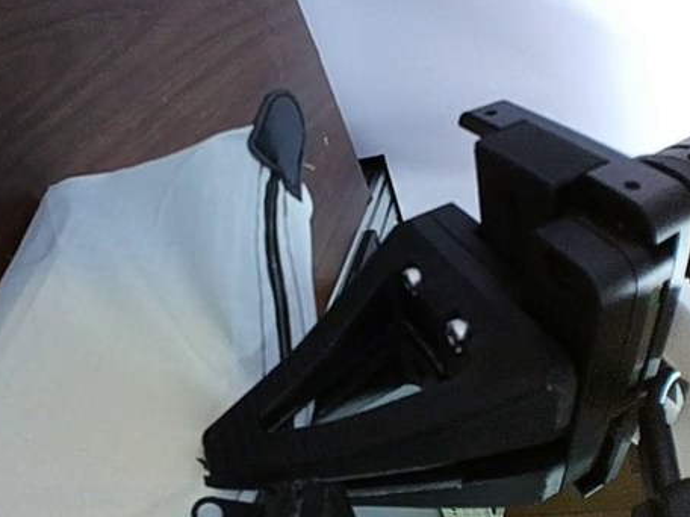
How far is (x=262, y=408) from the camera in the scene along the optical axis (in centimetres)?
11.1

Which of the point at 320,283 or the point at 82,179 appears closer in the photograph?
the point at 82,179

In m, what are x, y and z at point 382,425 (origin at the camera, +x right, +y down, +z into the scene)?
(0.007, 0.032, 0.095)

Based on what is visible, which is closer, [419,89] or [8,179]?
[8,179]

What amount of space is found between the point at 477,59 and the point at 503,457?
0.51 metres

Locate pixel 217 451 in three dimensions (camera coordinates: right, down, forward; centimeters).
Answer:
(-2.8, 4.3, 10.5)

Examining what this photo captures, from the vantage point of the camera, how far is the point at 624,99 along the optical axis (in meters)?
0.52

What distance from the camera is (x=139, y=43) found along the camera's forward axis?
0.847ft

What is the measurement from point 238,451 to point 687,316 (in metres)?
0.10

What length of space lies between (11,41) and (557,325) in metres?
0.23

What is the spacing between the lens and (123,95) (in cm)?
24.4

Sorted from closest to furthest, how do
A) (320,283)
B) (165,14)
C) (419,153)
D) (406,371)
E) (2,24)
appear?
(406,371) < (2,24) < (165,14) < (320,283) < (419,153)

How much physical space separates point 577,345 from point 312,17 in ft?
1.73

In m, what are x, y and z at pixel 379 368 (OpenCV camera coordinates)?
(0.009, 0.030, 0.136)

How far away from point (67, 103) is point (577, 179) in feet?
0.72

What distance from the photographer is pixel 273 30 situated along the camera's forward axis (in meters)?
0.42

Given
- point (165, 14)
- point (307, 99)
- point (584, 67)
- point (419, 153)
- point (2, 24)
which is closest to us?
point (2, 24)

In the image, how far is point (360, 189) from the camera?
1.872ft

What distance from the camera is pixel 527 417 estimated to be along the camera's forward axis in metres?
0.09

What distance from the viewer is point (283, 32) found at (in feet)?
1.44

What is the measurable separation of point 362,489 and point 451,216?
0.229 feet

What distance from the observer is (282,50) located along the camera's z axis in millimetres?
429

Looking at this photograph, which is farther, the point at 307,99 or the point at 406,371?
the point at 307,99
